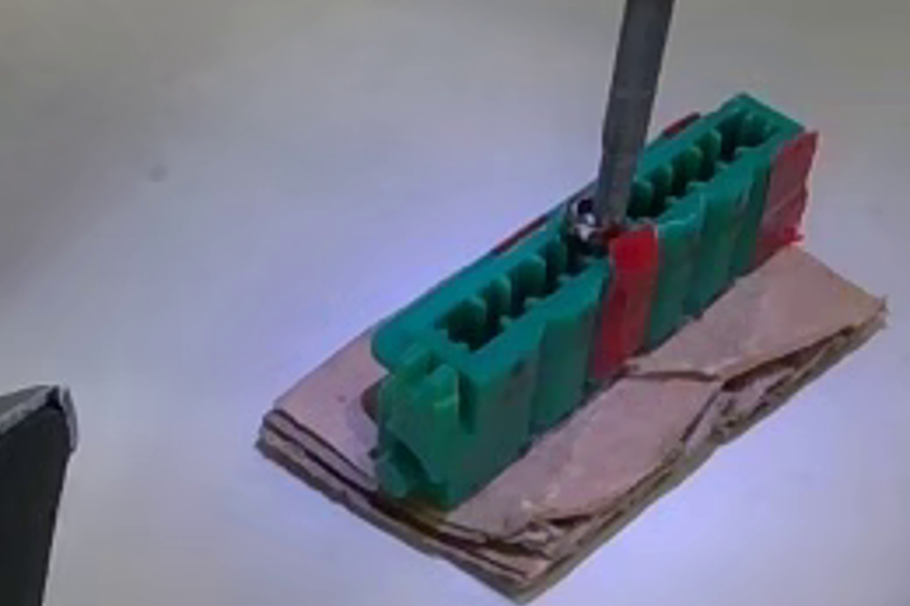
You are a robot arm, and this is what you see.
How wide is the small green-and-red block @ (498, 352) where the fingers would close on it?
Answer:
Probably around 1.4 cm.
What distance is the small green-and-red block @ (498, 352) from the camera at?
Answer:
10.4 cm or so.
